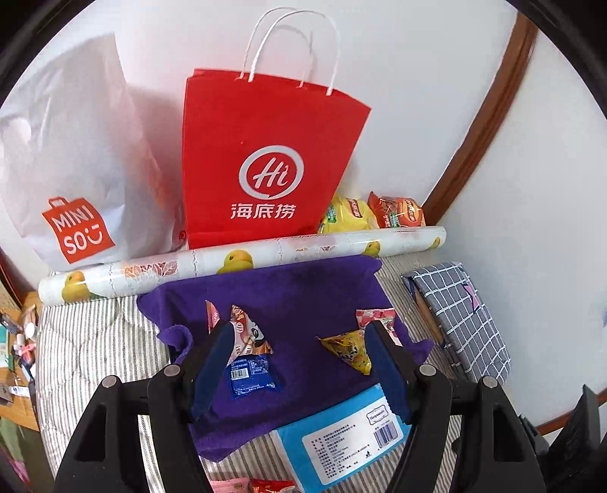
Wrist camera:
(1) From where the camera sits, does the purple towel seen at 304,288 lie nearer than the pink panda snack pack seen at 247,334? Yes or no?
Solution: no
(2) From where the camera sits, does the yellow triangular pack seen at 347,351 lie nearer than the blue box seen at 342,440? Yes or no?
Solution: no
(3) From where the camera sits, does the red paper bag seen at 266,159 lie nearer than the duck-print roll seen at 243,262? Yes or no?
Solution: yes
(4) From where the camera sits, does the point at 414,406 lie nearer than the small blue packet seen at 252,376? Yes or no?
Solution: yes
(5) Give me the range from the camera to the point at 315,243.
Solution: 36.5 cm
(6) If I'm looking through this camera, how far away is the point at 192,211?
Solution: 28.9 cm
